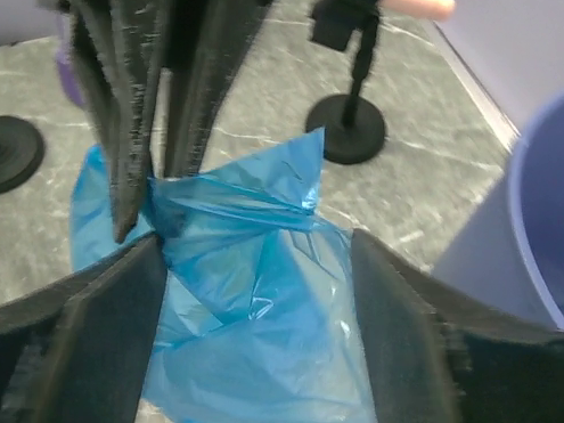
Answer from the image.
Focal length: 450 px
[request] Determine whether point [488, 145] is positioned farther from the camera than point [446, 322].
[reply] yes
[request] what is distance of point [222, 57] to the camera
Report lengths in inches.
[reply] 5.0 inches
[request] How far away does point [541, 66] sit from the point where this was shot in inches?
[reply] 22.3 inches
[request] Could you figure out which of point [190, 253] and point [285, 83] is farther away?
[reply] point [285, 83]
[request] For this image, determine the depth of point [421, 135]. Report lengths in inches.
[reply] 23.9 inches
